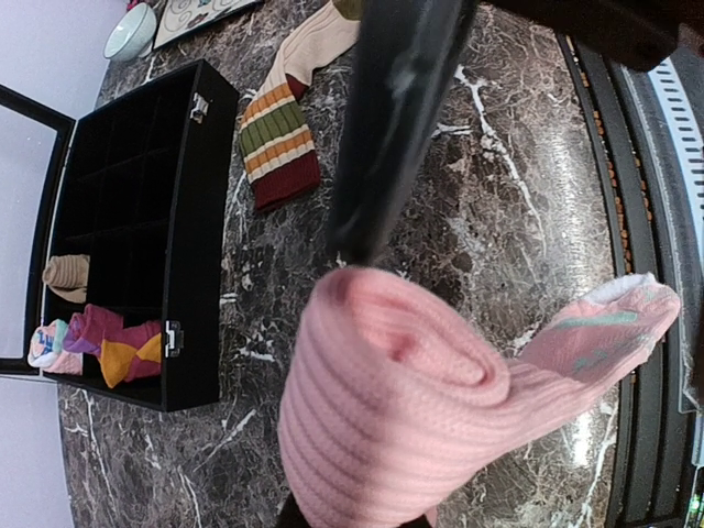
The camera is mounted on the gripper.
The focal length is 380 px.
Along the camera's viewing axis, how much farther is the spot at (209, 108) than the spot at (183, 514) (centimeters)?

28.9 centimeters

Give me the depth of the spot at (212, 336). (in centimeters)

34.9 centimeters

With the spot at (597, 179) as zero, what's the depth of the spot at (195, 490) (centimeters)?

-19.4 centimeters

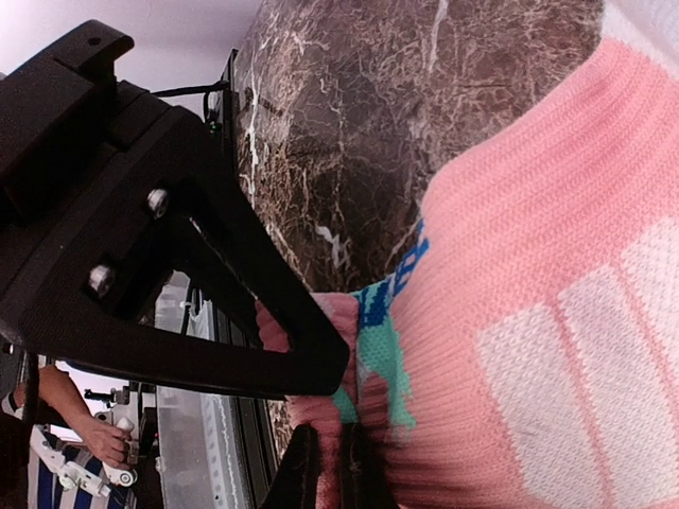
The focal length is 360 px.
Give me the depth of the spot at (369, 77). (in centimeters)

13.3 centimeters

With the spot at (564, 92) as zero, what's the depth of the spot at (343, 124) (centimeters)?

9.6 centimeters

